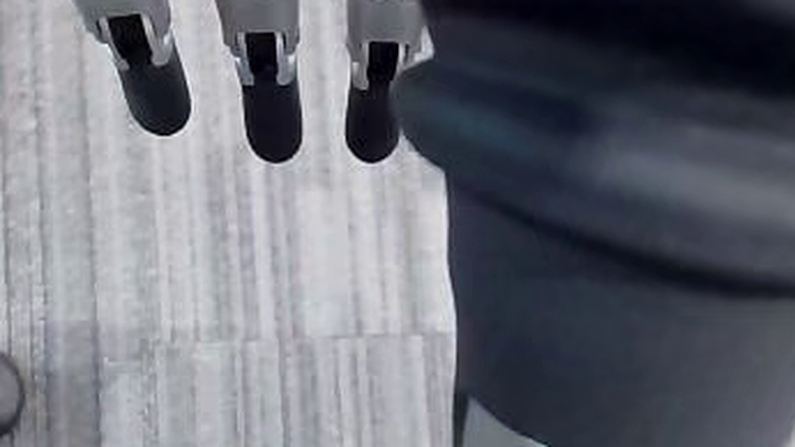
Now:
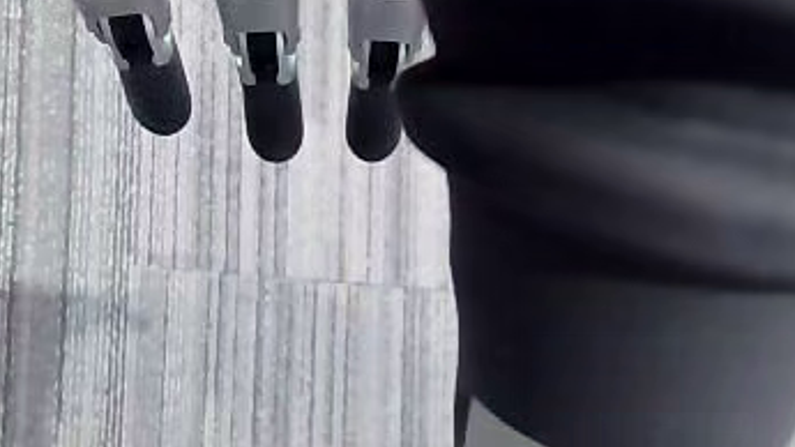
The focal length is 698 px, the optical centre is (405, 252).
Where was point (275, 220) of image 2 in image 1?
[290, 284]
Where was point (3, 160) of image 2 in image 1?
[30, 261]
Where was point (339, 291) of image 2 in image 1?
[359, 345]
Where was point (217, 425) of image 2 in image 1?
out of view
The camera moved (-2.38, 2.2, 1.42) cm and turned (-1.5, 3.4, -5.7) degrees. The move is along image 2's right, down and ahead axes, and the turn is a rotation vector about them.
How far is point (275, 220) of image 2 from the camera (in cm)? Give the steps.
Match in image 1: (290, 284)
Lens distortion: small
With the camera's turn undone = (290, 284) rotated by (1.5, -3.4, 5.7) degrees = (245, 252)
Parallax in y = 252 - 220 = 32 px
Pixels from centre = 252 - 252 = 0 px
Depth = (focal length × move down - pixels from centre × move ahead) / parallax = (698 × 2.2 - 0 × 1.42) / 32 = (1535.6 - 0) / 32 = 1535.6 / 32 = 48.0 cm
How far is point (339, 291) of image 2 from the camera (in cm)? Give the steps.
Match in image 1: (359, 345)
Lens distortion: small
With the camera's turn undone = (359, 345) rotated by (1.5, -3.4, 5.7) degrees = (309, 320)
Parallax in x = 309 - 339 = -30 px
Pixels from centre = 309 - 405 = -96 px
Depth = (focal length × move right - pixels from centre × move ahead) / parallax = (698 × (-2.38) - (-96) × 1.42) / (-30) = (-1661.24 - (-136.32)) / (-30) = -1524.92 / (-30) = 50.8 cm
